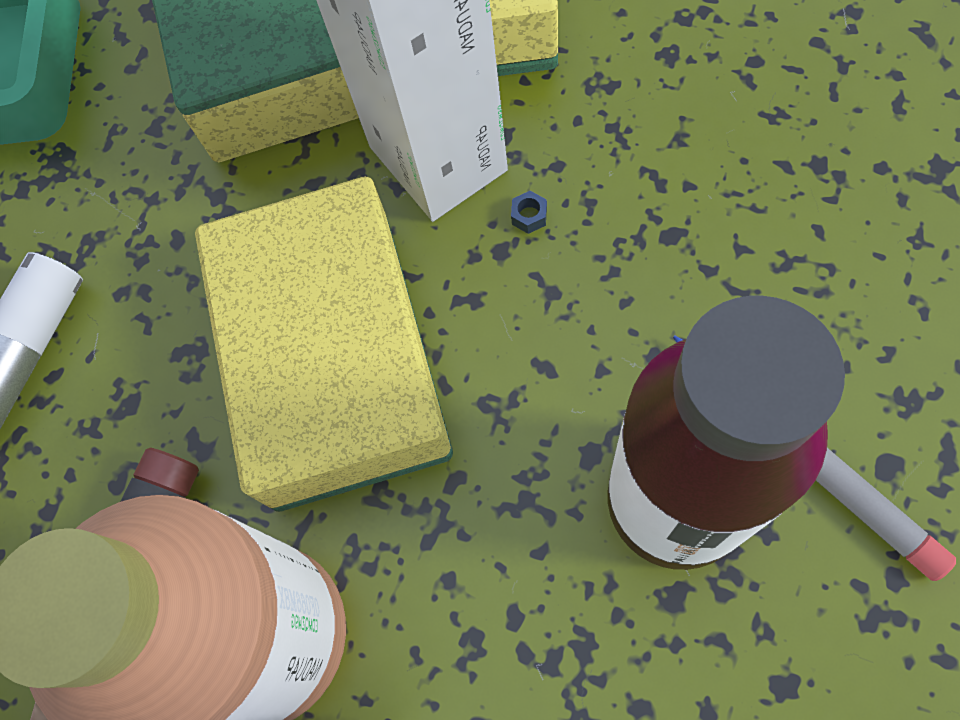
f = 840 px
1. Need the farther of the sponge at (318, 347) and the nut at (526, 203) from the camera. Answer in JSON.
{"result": "nut"}
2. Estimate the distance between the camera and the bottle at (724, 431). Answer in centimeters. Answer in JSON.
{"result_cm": 15.6}
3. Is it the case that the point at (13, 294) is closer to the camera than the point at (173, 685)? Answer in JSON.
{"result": false}
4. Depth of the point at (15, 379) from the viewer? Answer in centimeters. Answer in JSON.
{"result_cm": 30.2}
